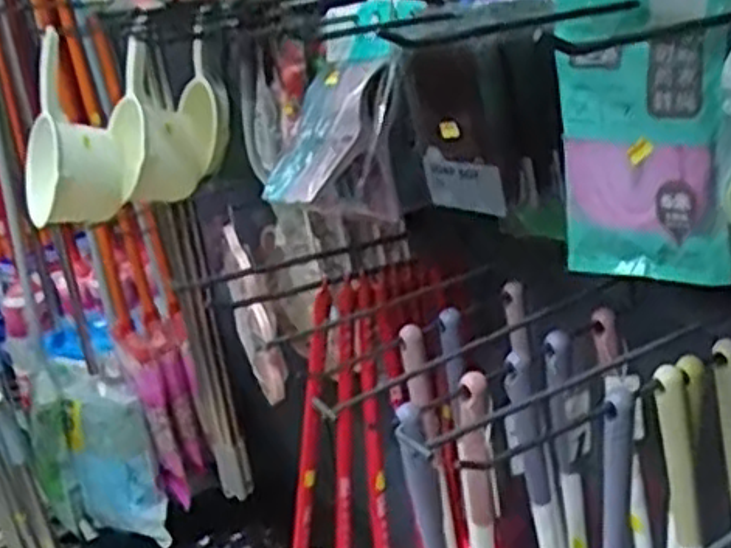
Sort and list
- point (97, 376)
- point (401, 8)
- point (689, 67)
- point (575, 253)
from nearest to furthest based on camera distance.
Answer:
point (689, 67)
point (575, 253)
point (401, 8)
point (97, 376)

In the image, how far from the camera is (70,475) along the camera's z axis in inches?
75.20

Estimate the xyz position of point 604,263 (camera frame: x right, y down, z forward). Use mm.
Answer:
(189, -9, 725)

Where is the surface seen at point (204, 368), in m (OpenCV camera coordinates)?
(-0.289, 0.170, 1.711)

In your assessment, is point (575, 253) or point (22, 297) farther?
point (22, 297)

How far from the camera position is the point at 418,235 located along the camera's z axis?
3.720ft

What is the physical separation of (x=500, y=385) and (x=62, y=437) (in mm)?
1298

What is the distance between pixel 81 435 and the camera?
1.833 meters

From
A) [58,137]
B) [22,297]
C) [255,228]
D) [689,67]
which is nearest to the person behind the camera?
[689,67]

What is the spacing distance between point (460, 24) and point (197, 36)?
0.721m

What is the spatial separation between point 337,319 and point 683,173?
1.517 ft

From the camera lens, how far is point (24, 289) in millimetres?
2248

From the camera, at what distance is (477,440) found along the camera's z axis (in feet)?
2.620

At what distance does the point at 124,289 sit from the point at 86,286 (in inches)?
3.29

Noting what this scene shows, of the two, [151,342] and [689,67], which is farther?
[151,342]

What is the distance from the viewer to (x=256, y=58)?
113.3 centimetres

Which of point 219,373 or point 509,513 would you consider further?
point 219,373

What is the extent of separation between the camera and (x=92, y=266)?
2.133 metres

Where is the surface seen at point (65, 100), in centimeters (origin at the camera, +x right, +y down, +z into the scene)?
(-46.1, -26.9, 147.6)

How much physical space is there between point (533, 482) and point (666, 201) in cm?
30.7

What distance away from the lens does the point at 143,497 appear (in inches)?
76.33

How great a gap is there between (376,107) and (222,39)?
0.550 metres

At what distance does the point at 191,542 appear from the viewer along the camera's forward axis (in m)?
1.889
